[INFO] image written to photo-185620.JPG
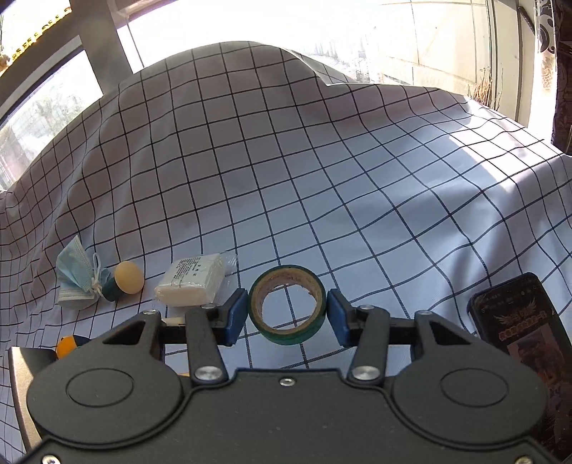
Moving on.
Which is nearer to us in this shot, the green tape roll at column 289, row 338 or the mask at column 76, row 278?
The green tape roll is closer to the camera.

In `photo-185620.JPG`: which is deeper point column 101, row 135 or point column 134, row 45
That's point column 134, row 45.

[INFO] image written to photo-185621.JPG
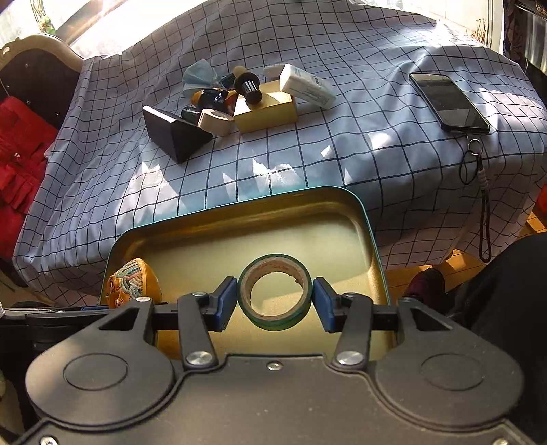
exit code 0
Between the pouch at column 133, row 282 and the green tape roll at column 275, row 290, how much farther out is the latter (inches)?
About 2.4in.

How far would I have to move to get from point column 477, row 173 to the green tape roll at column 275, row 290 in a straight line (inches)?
About 10.8in apart.

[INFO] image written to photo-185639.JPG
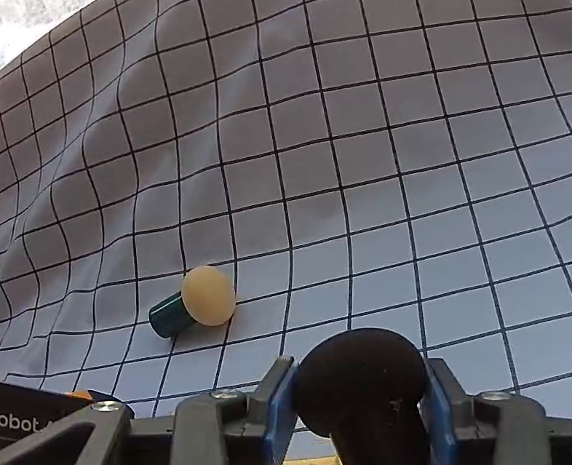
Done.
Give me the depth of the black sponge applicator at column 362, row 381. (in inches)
Looks like 4.6in.

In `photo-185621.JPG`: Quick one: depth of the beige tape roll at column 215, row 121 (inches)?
About 12.7in from the camera.

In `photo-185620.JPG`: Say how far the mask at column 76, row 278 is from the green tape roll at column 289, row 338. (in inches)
Around 11.6in.

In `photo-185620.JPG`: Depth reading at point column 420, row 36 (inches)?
The camera is 26.8in from point column 420, row 36.

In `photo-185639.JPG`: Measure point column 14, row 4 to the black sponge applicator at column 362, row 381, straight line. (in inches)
I get 26.7in.

